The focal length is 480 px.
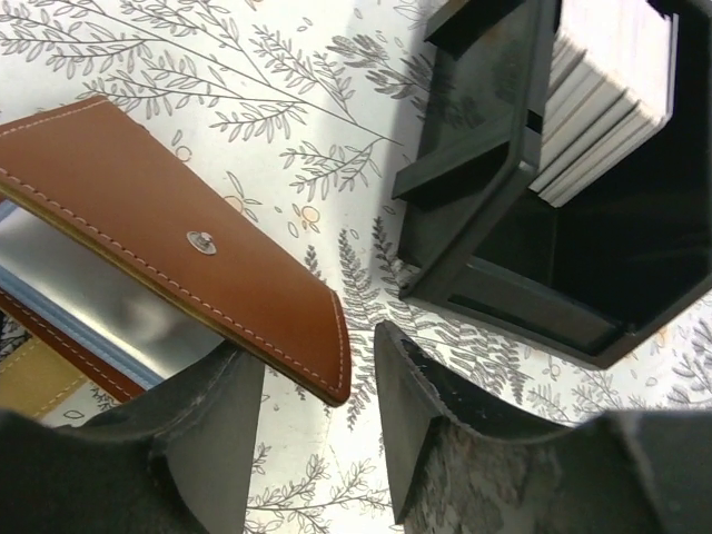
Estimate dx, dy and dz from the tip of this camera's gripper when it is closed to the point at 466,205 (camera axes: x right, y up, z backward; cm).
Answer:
(5.2, 4.3, -3.2)

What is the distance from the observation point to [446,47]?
24.5 cm

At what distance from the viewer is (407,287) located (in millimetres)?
187

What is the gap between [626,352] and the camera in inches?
8.96

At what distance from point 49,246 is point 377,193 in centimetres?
13.6

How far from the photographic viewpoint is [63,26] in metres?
0.164

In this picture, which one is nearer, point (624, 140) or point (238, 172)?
point (238, 172)

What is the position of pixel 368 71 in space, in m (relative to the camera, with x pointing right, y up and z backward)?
(0.006, 0.093, -0.231)

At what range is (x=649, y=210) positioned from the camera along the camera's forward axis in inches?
9.25

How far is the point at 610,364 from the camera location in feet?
0.761

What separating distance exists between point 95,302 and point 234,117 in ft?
0.312

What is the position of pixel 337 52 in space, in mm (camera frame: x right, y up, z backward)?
(-9, 99, -224)

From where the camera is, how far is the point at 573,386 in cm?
27.0

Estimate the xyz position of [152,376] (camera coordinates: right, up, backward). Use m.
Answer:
(-0.060, -0.032, -0.137)

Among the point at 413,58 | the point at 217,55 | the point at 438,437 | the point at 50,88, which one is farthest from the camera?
the point at 413,58

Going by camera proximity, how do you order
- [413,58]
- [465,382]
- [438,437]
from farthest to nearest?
[413,58] > [465,382] > [438,437]

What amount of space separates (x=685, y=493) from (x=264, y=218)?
0.173 metres

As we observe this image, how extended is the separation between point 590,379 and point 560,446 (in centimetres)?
26.8

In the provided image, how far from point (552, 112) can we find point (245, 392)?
17.7cm

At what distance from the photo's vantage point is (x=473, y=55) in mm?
219

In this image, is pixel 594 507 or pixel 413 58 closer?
pixel 594 507

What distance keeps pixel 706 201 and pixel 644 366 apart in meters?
0.129

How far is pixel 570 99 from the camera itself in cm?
20.1

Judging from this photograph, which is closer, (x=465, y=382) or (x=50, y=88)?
(x=465, y=382)

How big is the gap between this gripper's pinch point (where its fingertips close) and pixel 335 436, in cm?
6.5

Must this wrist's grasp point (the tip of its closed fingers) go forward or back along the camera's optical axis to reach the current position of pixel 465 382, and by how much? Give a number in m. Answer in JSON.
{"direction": "back", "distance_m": 0.052}

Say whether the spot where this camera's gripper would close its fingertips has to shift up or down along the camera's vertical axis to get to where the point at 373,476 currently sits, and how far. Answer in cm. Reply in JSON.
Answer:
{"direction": "down", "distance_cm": 6.7}
